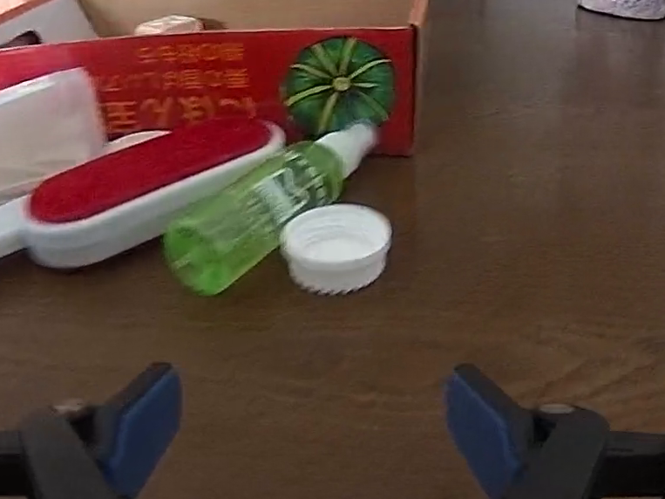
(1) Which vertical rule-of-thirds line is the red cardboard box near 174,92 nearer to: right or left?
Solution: left
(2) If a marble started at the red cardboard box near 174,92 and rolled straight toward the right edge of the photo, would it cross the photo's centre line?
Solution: yes
